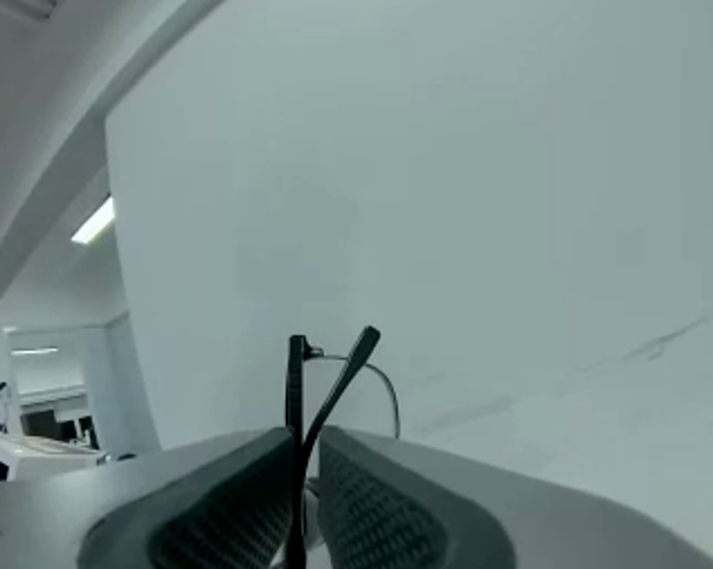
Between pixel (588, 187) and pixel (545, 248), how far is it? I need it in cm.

10.9

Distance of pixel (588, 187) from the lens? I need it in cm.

43.8

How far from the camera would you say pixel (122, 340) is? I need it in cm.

381.1

